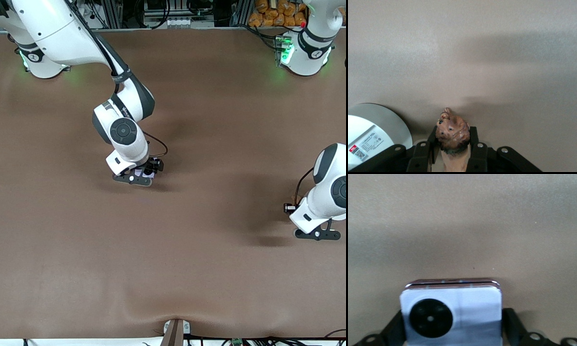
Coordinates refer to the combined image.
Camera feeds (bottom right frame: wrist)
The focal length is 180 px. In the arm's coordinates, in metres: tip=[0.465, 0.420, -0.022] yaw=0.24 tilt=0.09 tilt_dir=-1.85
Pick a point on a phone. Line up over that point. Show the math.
Phone: at (452, 316)
Where the gripper would land: (457, 312)
Gap right in the picture ~ 0.001 m
Gap up in the picture ~ 0.020 m (measured parallel to the ground, though from here the point appears below the landing spot)
Picture right, in the arm's axes = (cos(yaw), sin(yaw)) = (cos(0.24), sin(0.24)) = (0.971, 0.238)
Picture up, in the arm's axes = (-sin(yaw), cos(yaw)) = (-0.238, 0.971)
Move = gap right * picture right + gap up * picture up = 0.001 * (0.971, 0.238) + 0.020 * (-0.238, 0.971) = (-0.004, 0.020) m
Goal = tip + move = (0.465, 0.420) + (-0.004, 0.020) = (0.461, 0.440) m
Length of the move = sqrt((-0.004)**2 + 0.020**2) = 0.02040 m
Lined up already (within 0.02 m)? 0.02040 >= 0.02, so no
